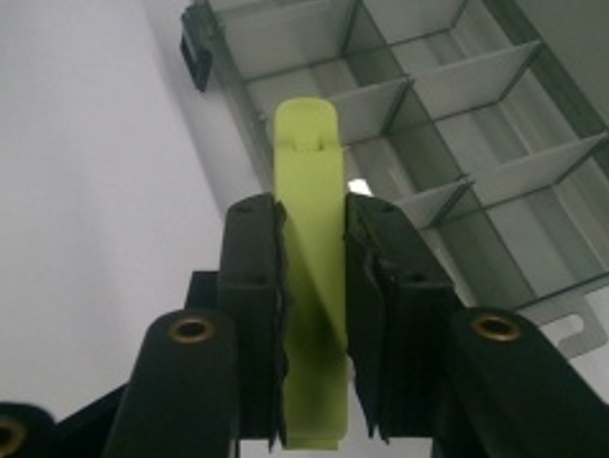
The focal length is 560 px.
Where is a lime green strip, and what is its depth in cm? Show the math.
Position in the image: (308, 136)
Endpoints: (308, 98), (314, 448)
Apparent size = √((314 - 308)² + (448 - 98)²) = 350 px
Physical size ≈ 5.8 cm
Depth = focal length × physical size / apparent size = 560 × 5.8 / 350 = 9.3 cm
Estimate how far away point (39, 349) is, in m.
0.21
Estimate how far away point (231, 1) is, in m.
0.27
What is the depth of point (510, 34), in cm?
25.1
